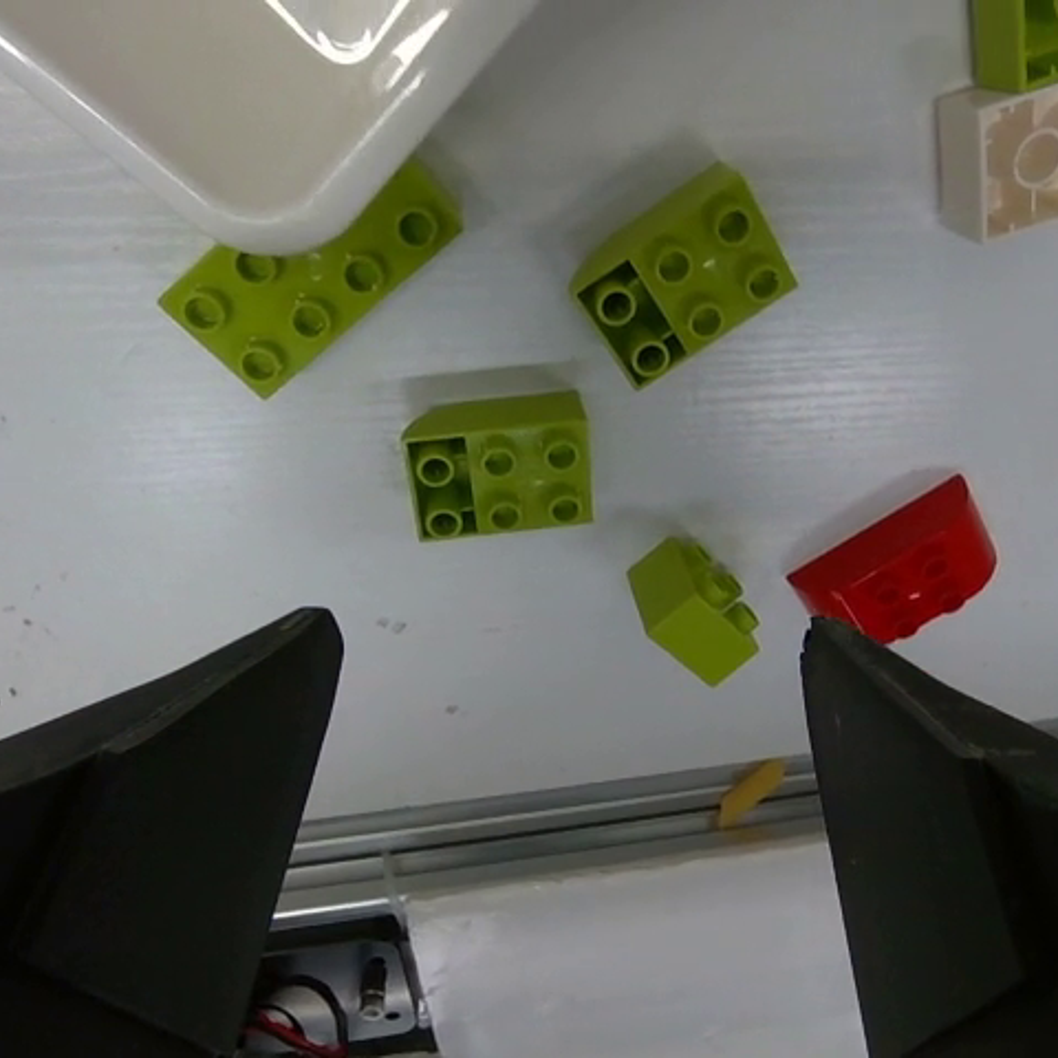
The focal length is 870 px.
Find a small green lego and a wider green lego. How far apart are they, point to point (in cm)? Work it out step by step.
Small green lego: pixel (695, 265), depth ≈ 20.2 cm
Wider green lego: pixel (265, 314), depth ≈ 19.3 cm
Gap in the image plane ≈ 9.8 cm
Depth gap = 20.2 - 19.3 = 0.9 cm
Distance = sqrt(gap in the image plane^2 + depth gap^2) = sqrt(9.8^2 + 0.9^2) = 9.8 cm
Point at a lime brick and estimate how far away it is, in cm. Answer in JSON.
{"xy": [1028, 42], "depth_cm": 19.1}
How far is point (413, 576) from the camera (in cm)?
25.9
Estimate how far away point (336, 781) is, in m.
0.30
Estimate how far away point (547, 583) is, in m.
0.27
